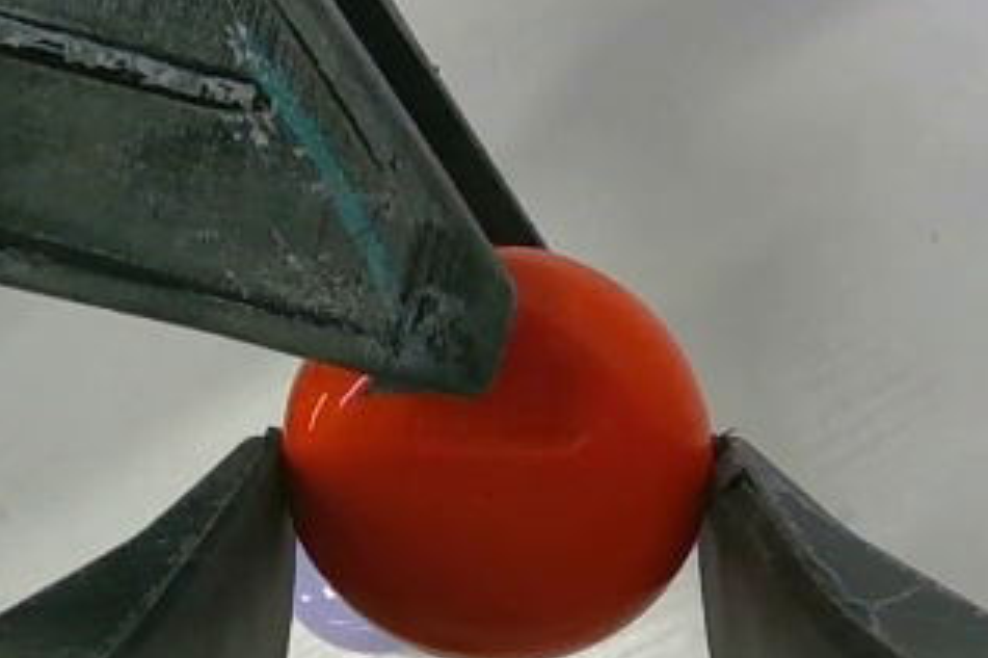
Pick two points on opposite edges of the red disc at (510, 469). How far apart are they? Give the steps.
Physical size ≈ 4.6 cm
Edge pixels: (326, 576), (687, 367)
Size in the image = √((687 - 326)² + (576 - 367)²) = 417 px
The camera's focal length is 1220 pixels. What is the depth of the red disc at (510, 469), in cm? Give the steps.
Distance from the camera = focal length × physical size / size in the image = 1220 × 4.6 / 417 = 13.5 cm
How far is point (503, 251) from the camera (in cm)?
13.6
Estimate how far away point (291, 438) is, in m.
0.134
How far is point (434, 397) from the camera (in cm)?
12.8
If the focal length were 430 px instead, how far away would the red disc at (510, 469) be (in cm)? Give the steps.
Distance from the camera = focal length × physical size / size in the image = 430 × 4.6 / 417 = 4.7 cm
